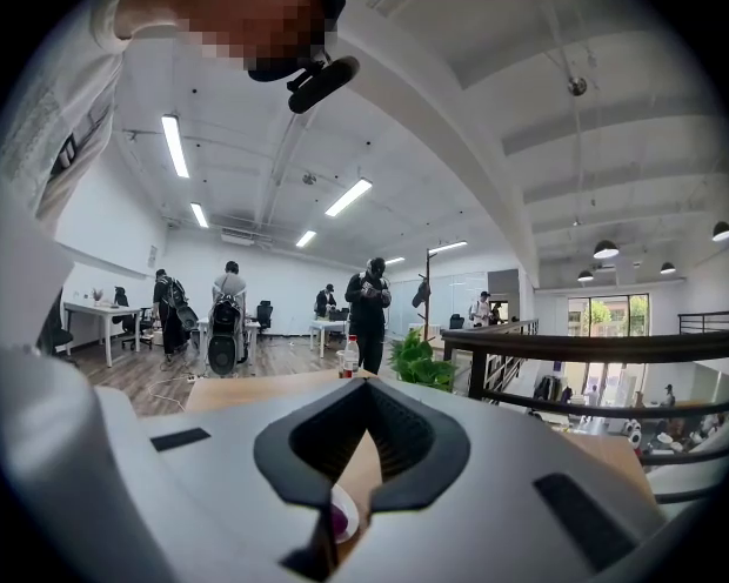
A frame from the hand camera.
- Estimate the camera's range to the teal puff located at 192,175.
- I'd need a view that shows the teal puff, and this one doesn't.
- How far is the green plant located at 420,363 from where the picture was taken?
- 0.46 m from the camera.
